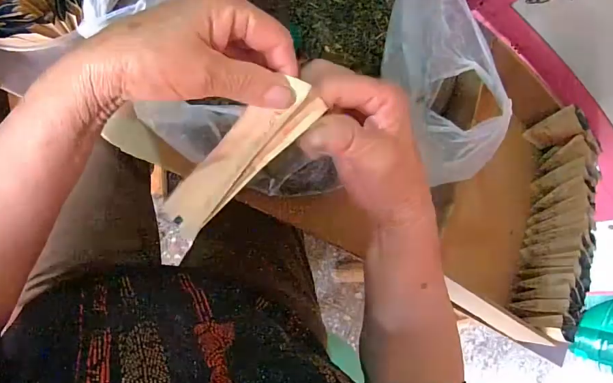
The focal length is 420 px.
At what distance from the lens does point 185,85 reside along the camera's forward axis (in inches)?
7.77

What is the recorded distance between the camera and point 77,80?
0.597 feet

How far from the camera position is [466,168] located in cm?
36.9

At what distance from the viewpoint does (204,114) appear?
0.34 meters

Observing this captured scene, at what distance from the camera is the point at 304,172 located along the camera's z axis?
15.70 inches

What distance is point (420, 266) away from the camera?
0.29m

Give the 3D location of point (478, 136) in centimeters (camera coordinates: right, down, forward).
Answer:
(15.5, -5.1, 35.0)

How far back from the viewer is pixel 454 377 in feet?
1.05

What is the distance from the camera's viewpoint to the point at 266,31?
21.7 centimetres

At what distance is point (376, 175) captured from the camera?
9.79 inches
